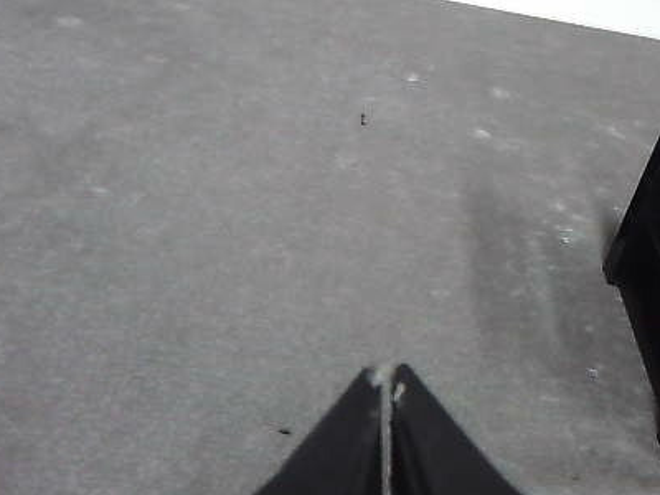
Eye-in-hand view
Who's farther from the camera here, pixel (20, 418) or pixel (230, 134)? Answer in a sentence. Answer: From the camera's viewpoint, the farther of pixel (20, 418) and pixel (230, 134) is pixel (230, 134).
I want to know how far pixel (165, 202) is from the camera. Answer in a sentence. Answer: Seen from the camera, pixel (165, 202) lies at a depth of 36.4 cm.
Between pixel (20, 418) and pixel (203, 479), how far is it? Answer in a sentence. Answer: Pixel (20, 418) lies at a distance from pixel (203, 479) of about 6.4 cm.
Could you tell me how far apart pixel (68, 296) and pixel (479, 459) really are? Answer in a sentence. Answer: The Euclidean distance from pixel (68, 296) to pixel (479, 459) measures 24.6 cm.
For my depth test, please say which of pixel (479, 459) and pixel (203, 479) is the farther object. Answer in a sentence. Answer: Ranking pixel (479, 459) and pixel (203, 479) by depth, the farther comes out as pixel (203, 479).
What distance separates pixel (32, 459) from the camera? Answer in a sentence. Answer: By my estimate, pixel (32, 459) is 24.4 cm from the camera.
